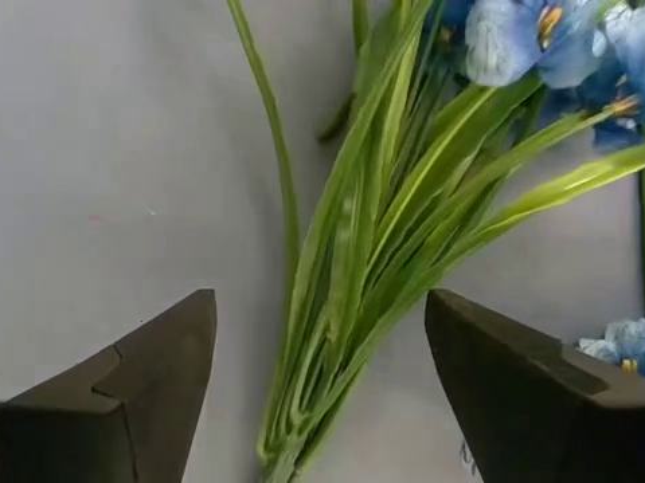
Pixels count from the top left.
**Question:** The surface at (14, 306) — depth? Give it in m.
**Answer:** 0.124 metres.

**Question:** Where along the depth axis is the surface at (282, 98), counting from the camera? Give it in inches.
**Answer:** 5.1 inches.

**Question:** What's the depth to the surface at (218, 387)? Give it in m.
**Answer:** 0.129 metres.

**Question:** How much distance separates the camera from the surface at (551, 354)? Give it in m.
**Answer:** 0.075 metres.

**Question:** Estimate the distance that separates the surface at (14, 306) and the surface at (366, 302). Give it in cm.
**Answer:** 10.5 centimetres.

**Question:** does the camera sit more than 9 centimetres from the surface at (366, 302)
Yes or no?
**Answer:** Yes.

